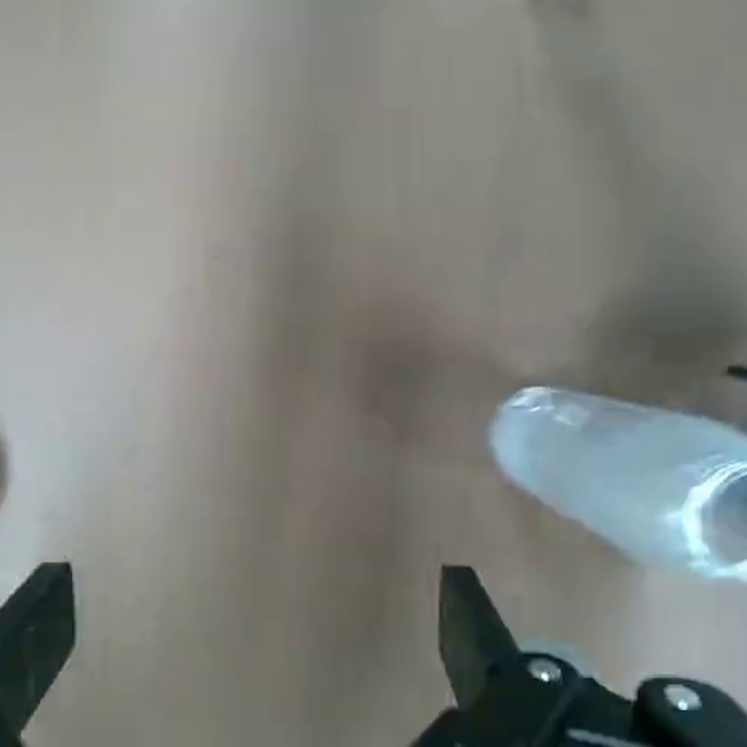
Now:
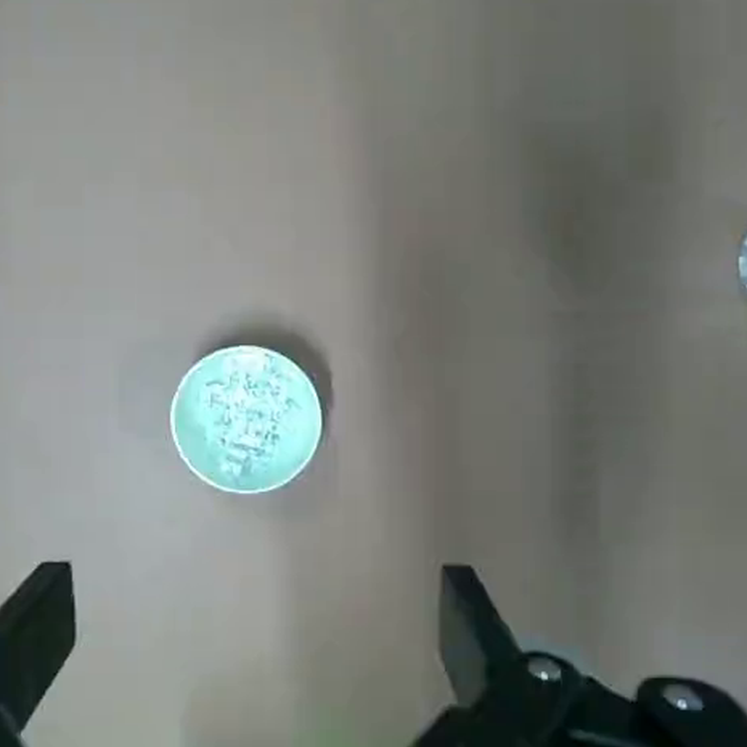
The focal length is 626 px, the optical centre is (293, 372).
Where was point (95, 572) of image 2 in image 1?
out of view
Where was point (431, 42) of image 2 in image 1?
[191, 119]
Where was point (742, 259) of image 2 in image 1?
[494, 428]
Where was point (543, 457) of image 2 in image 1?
[243, 607]
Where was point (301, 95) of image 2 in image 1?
[33, 144]
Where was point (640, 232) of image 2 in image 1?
[390, 374]
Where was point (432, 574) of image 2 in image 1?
[92, 721]
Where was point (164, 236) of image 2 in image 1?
out of view
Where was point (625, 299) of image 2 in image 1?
[363, 446]
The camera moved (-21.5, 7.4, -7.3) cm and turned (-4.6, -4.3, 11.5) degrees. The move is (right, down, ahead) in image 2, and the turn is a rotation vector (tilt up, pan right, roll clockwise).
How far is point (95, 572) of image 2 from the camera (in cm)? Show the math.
Same point in image 1: out of view, so can't triangulate
Depth by eye ≈ 63.5 cm
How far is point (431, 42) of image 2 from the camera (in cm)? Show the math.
Same point in image 1: (191, 119)
Lens distortion: small
Corrected for the turn = (191, 119) rotated by (4.6, 4.3, -11.5) degrees = (181, 84)
Disparity in x = 181 − 431 = -250 px
Pixels from centre = 181 − 293 = -112 px
Depth = (focal length × move right − pixels from centre × move ahead) / disparity = (626 × (-21.5) − (-112) × (-7.3)) / (-250) = (-13459 − 817.6) / (-250) = -14276.6 / (-250) = 57.1 cm
